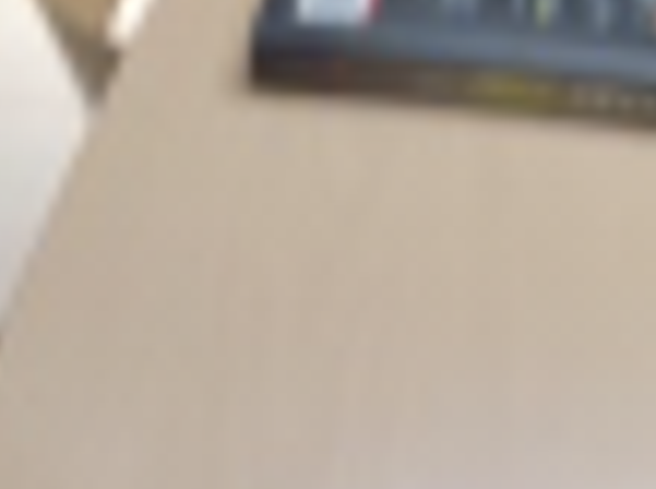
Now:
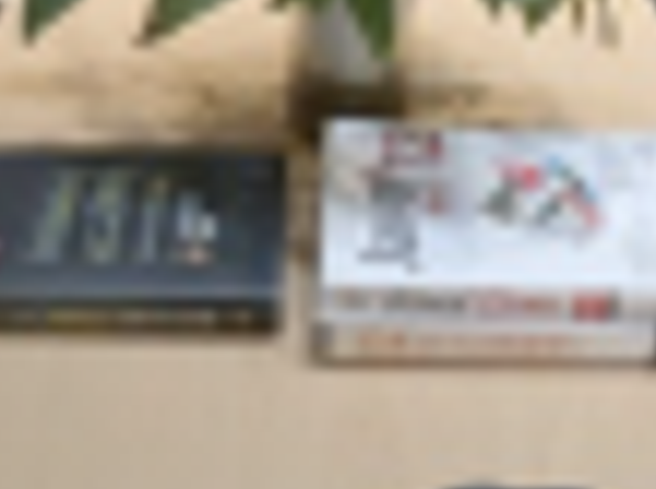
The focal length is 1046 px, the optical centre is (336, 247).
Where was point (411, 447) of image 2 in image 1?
out of view
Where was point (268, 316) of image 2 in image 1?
out of view
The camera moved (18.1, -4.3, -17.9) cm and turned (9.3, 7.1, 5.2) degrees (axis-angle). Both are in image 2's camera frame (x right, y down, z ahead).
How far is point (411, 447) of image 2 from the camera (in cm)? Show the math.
Same point in image 1: out of view, so can't triangulate
Depth ≈ 58.7 cm
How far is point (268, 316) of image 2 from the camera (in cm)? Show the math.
Same point in image 1: out of view, so can't triangulate
Depth ≈ 64.7 cm
